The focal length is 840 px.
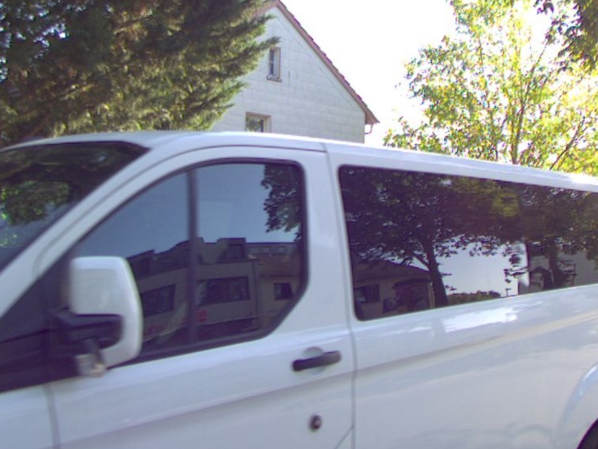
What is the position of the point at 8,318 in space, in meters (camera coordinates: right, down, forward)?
(-0.78, 0.24, 2.19)

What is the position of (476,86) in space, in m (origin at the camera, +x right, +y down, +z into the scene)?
(5.49, -4.10, 26.97)

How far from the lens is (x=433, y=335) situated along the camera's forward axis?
3.34m

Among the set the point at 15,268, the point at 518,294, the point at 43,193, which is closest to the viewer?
the point at 15,268

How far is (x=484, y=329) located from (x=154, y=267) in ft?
5.36

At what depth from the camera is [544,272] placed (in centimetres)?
395

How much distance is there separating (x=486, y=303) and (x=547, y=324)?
20.2 inches

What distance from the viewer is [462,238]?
355cm

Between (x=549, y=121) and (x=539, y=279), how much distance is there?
21859 millimetres

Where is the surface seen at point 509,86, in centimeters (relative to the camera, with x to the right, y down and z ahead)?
(639, -406, 2650)

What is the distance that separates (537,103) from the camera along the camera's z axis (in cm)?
2564

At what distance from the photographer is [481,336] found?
141 inches

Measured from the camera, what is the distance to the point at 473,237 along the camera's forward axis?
11.7ft

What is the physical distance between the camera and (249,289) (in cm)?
320

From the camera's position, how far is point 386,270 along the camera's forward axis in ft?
10.5

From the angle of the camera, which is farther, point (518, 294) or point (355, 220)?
point (518, 294)

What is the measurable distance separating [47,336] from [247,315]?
4.75ft

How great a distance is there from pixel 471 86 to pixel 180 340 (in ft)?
78.3

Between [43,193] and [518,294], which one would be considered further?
[518,294]

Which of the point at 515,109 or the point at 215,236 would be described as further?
the point at 515,109

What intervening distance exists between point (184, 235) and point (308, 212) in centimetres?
55

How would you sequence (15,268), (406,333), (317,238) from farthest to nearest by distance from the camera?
(406,333)
(317,238)
(15,268)

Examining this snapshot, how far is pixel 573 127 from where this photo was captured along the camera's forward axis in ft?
93.8
